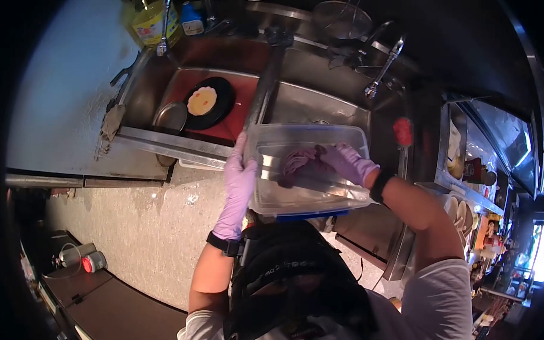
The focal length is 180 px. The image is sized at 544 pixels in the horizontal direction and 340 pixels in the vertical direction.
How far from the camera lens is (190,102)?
0.722m

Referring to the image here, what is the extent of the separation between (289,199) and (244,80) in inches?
27.67

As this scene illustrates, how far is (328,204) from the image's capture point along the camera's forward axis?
94.2 cm

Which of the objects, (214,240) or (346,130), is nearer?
(214,240)

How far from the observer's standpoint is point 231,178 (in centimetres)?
36.6

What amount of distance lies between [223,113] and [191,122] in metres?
0.151

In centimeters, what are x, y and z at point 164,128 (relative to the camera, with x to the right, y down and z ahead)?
(-49.5, -18.9, 71.6)

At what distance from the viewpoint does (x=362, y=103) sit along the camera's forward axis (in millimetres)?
778

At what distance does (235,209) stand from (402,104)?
0.747 metres

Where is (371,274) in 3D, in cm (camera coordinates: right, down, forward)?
(82.9, 89.1, 119.7)

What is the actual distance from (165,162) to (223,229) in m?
0.956

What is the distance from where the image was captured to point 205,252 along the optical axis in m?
0.319

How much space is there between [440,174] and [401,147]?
0.604 feet

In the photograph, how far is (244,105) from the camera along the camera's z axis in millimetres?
748

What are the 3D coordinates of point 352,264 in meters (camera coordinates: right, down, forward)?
(0.633, 0.761, 1.224)

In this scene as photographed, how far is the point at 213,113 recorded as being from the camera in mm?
710

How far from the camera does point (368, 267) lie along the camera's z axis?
122.4 centimetres

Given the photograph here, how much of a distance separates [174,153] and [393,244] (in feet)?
2.651

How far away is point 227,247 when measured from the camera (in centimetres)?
32.2
